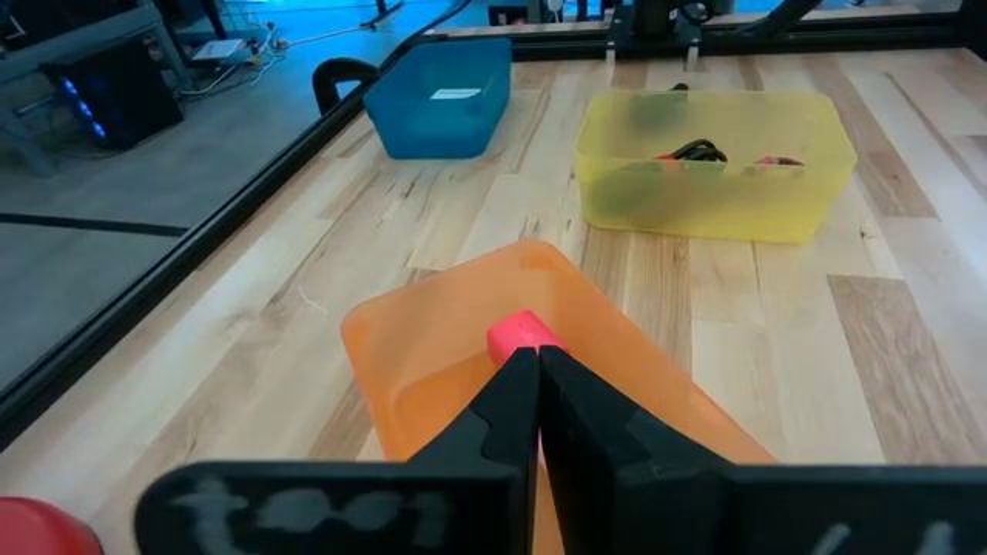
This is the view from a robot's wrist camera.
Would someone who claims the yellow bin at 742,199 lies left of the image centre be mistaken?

yes

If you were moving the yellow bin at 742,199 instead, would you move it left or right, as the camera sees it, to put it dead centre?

left

